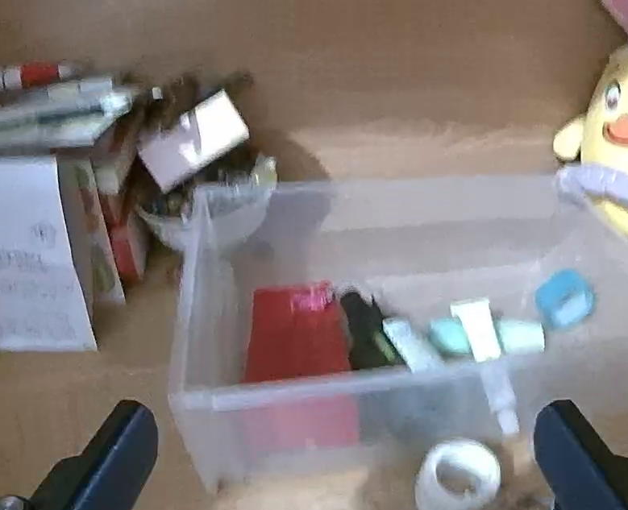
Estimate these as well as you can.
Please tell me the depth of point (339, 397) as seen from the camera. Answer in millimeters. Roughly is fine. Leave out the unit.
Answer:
185
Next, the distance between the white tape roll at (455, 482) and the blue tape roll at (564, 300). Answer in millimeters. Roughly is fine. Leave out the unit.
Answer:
146
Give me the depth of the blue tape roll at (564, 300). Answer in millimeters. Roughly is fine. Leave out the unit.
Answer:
290
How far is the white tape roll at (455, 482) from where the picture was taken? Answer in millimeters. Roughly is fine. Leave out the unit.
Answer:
212
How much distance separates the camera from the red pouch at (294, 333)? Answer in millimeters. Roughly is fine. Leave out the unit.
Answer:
284
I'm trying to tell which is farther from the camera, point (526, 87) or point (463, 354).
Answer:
point (526, 87)
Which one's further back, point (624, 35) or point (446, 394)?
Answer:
point (624, 35)
